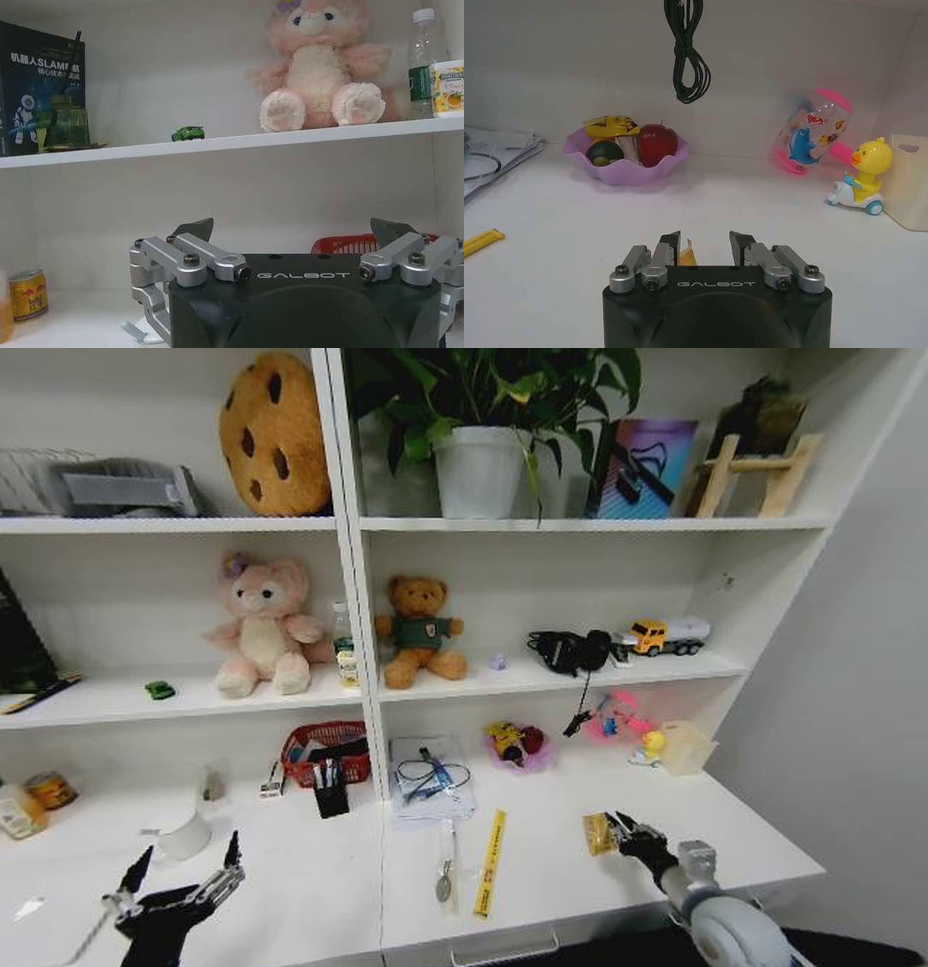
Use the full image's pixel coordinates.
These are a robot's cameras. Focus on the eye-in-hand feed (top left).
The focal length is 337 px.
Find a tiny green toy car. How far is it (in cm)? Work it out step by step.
Position in the image: (186, 133)
Edge pixels: (173, 134), (204, 131)
Apparent span = sqrt((204 - 173)**2 + (134 - 131)**2) = 31 px
Real span ~ 5.6 cm
Depth = focal length * real span / apparent span = 337 * 5.6 / 31 = 60.9 cm
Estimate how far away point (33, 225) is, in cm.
84.3
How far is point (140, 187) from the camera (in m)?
0.791
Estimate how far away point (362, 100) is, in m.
0.481
